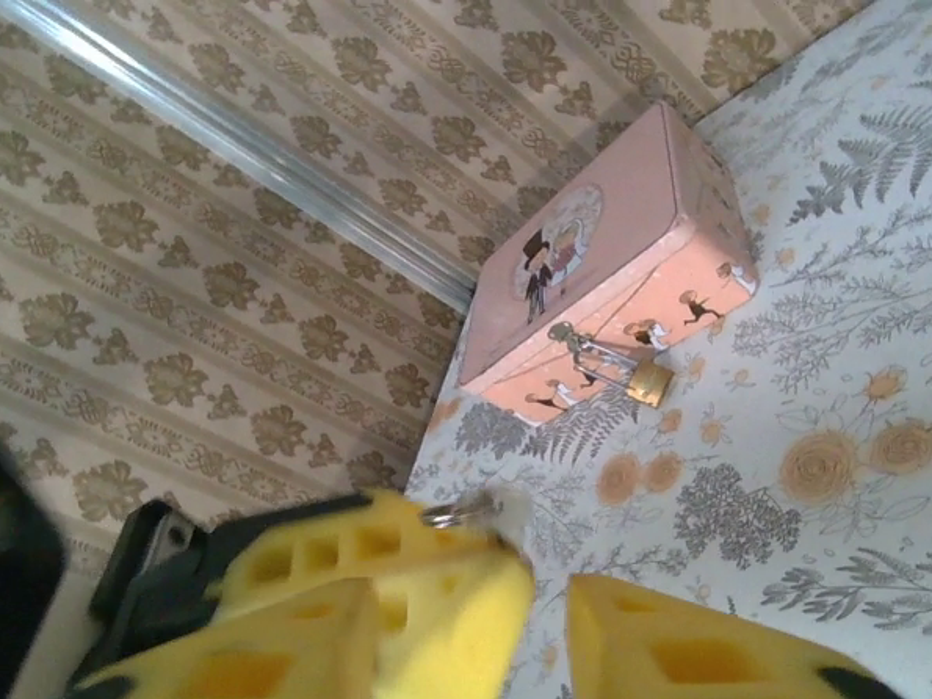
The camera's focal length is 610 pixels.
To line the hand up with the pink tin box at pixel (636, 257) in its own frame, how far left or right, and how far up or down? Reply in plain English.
Aligning the claw with the pink tin box at pixel (636, 257) in the gripper's frame takes 12 cm to the right and 3 cm down.
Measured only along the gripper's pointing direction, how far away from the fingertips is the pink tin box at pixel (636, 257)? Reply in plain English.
The forward offset of the pink tin box at pixel (636, 257) from the gripper's fingertips along the gripper's pointing direction is 33 cm.
